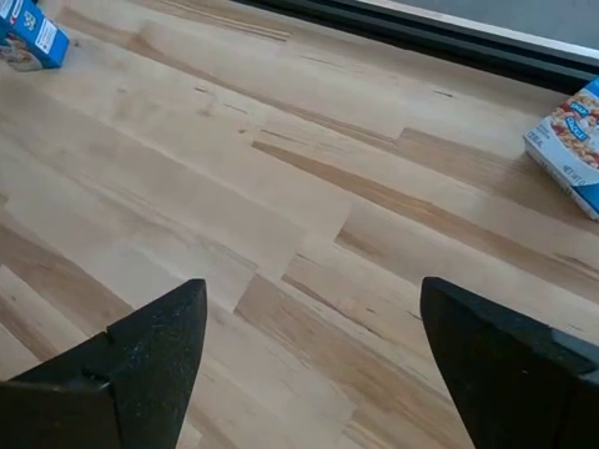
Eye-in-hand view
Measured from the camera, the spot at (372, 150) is 345 mm away.
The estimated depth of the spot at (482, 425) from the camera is 82 mm.
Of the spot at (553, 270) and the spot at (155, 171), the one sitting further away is the spot at (155, 171).
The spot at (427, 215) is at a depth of 319 mm.
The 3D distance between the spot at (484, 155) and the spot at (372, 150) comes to 87 mm.
